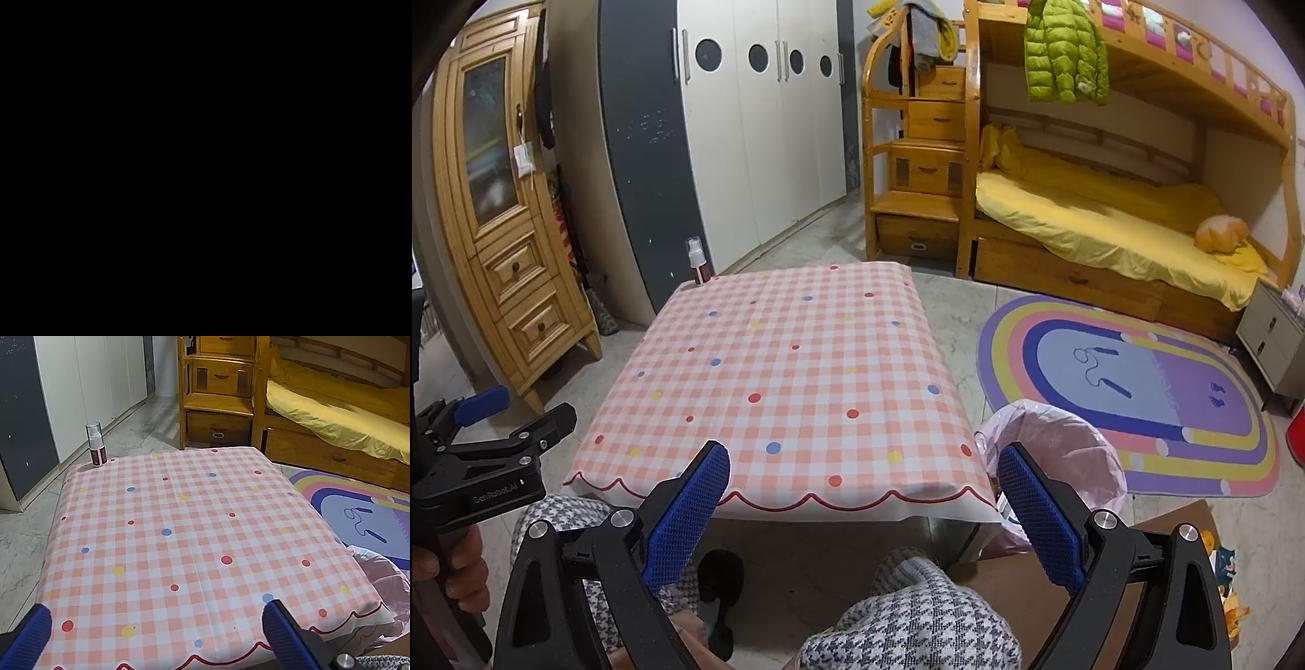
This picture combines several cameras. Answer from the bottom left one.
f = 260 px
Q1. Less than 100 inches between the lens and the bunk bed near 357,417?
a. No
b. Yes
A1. b

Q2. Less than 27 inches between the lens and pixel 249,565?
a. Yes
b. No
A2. a

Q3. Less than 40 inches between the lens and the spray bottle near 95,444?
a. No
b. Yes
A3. b

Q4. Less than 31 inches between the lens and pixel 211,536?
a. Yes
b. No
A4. a

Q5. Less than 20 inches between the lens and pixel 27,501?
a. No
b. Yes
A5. a

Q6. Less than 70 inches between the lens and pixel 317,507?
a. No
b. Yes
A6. b

